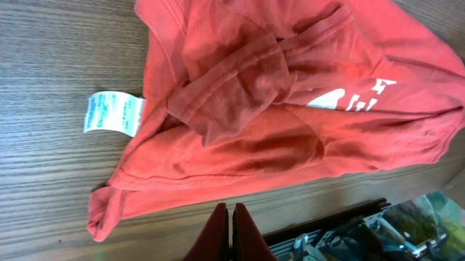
[request] If each half of the frame held a separate inventory, which half's inventory, right or left, would be missing the small white tag at x=113, y=114?
[reply] right
[request] I want a half-size crop that excludes the small white tag at x=113, y=114. Which half do I discard, left or right?
[reply] left
